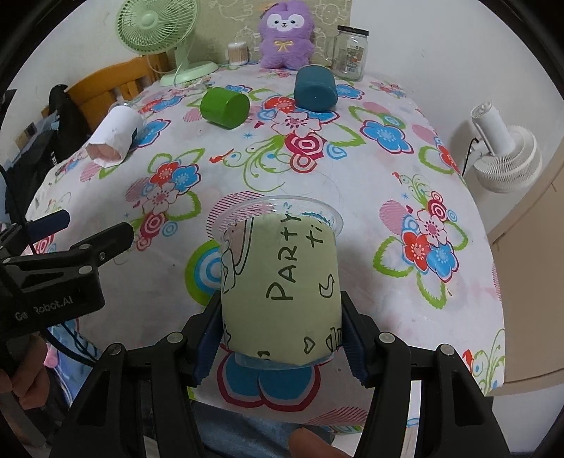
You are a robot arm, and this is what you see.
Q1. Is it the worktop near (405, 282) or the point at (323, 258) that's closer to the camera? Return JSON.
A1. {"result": "point at (323, 258)"}

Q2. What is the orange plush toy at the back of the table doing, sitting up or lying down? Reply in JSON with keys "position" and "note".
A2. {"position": "sitting up", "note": "the plush toy is purple, not orange"}

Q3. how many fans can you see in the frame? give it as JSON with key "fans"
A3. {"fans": 2}

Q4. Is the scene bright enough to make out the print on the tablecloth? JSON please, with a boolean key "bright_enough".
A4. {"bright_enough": true}

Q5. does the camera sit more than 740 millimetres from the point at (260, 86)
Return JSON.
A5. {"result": false}

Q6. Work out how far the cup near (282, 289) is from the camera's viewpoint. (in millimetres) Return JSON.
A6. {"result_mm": 82}

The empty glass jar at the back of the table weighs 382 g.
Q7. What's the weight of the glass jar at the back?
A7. The glass jar at the back weighs 382 g.

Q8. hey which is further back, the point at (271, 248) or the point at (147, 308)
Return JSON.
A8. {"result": "point at (147, 308)"}

